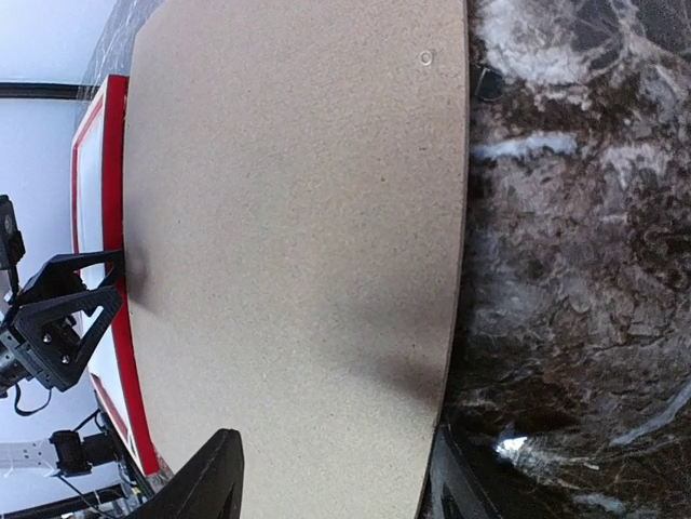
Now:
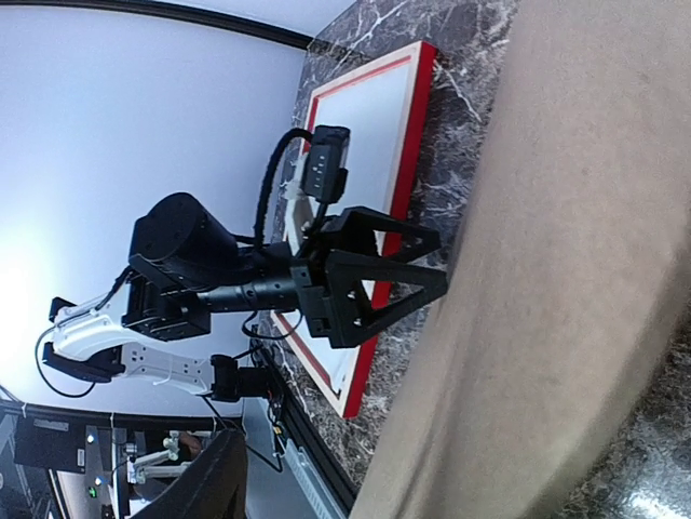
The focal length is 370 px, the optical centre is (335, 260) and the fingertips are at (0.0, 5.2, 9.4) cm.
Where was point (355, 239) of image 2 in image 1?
[58, 286]
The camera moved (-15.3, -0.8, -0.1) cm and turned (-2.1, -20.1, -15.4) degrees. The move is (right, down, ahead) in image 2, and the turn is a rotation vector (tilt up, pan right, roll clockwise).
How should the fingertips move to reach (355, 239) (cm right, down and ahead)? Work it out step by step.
Same point in image 1: (58, 286)
Lens distortion: too large to triangulate
Depth ≈ 32.4 cm
Right of the camera = (x - centre x) * depth / focal length = (355 - 335) * 32.4 / 370 = 1.8 cm
Down from the camera = (y - centre y) * depth / focal length = (239 - 260) * 32.4 / 370 = -1.8 cm
From the fingertips = (right, down, depth) - fingertips = (1.8, -1.8, 32.4) - (0.0, 5.2, 9.4) = (1.8, -7.0, 23.0) cm
Between the fingers? no
